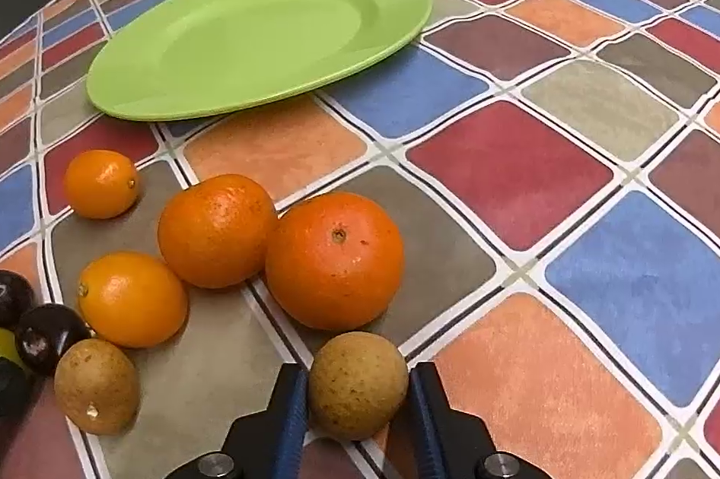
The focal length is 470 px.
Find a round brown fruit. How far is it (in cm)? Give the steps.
Pixel: (358, 396)
Edge pixels: (358, 331), (358, 440)
Span in pixels = 440 - 331 = 109 px
Physical span ≈ 2.8 cm
Depth = focal length · physical span / span in pixels = 470 · 2.8 / 109 = 12.1 cm
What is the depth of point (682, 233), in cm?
15.3
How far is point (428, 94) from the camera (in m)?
0.22
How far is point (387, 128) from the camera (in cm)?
20.4
